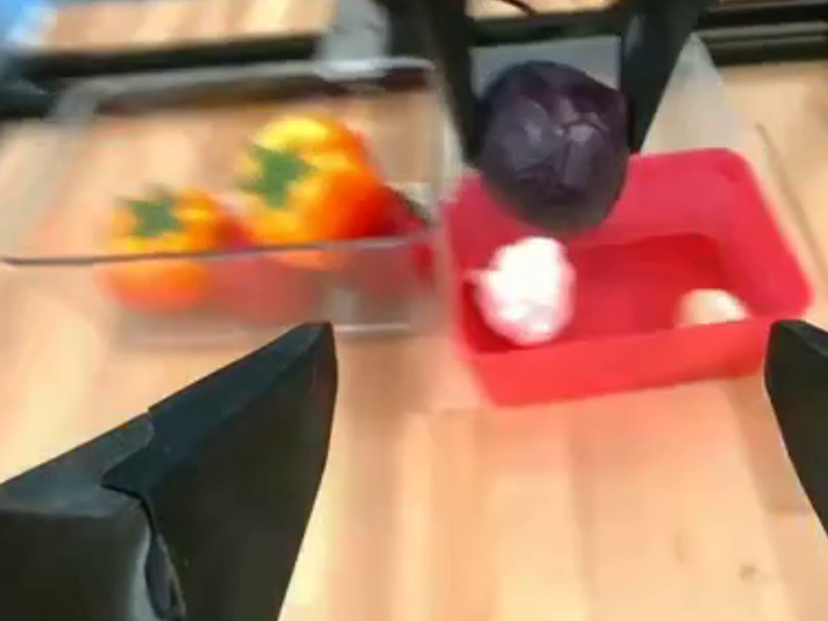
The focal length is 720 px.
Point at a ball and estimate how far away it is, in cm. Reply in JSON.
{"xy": [549, 146], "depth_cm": 24.5}
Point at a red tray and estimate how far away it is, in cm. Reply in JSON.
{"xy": [624, 298], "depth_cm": 44.4}
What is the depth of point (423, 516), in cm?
36.2
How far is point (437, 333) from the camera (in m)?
0.435
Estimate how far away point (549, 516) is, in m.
0.358
